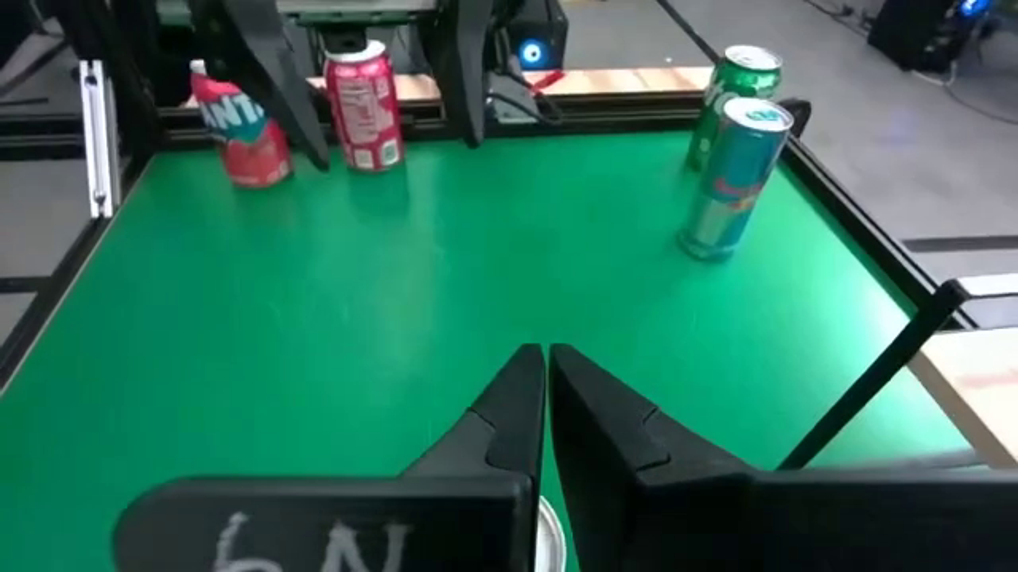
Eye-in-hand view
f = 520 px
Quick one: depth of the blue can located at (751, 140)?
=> Roughly 390mm from the viewpoint.
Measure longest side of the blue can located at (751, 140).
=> About 138mm, I think.
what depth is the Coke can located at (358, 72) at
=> It's about 477mm away.
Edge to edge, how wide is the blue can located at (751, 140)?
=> My estimate is 46mm.
